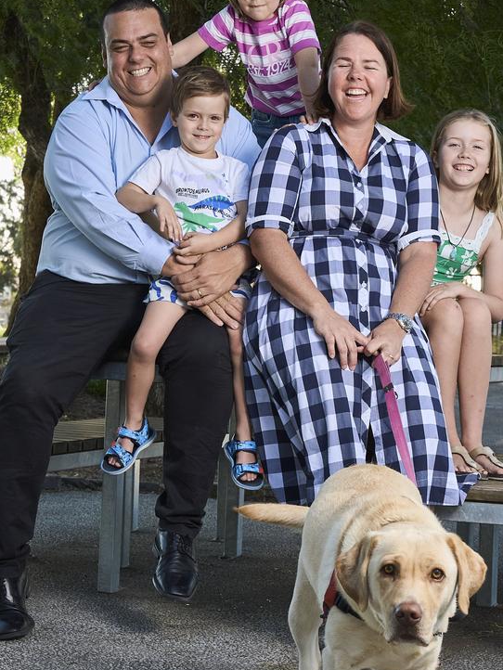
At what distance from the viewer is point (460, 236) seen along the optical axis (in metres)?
4.56

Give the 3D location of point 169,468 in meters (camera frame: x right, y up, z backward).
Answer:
(-0.31, -0.50, -4.06)

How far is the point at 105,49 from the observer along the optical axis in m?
4.79

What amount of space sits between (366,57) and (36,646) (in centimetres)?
251

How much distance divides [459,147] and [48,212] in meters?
12.4

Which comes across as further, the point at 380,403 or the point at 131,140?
the point at 131,140

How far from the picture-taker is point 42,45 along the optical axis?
8.84m

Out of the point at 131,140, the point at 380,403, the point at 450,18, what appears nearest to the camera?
the point at 380,403

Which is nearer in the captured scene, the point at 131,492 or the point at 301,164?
the point at 301,164

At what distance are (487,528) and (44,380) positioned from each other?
2.15 meters

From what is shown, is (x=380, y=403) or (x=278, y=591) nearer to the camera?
(x=380, y=403)

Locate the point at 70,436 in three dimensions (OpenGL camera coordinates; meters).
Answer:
(-0.82, -0.46, -4.94)

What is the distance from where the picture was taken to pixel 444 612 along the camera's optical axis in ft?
8.56

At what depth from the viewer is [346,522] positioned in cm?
282

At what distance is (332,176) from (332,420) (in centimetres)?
96

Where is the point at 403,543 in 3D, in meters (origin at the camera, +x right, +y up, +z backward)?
(0.35, -0.48, -2.49)

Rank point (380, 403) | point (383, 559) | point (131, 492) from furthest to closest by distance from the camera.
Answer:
point (131, 492)
point (380, 403)
point (383, 559)

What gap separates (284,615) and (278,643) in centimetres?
49

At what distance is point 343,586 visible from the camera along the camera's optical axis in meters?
2.56

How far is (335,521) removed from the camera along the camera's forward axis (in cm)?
291

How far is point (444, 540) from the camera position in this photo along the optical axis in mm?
2587

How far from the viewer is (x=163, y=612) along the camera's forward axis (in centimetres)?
459

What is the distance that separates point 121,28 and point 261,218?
1.18 m
